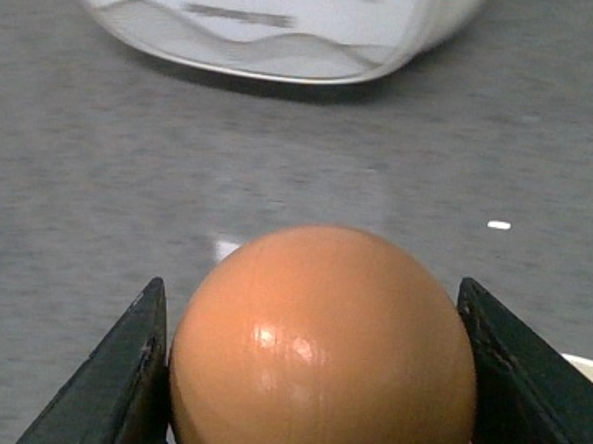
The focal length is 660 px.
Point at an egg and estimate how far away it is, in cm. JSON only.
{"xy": [325, 374], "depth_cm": 7.4}
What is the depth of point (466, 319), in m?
0.092
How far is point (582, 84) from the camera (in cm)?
29.8
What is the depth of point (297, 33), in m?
0.256
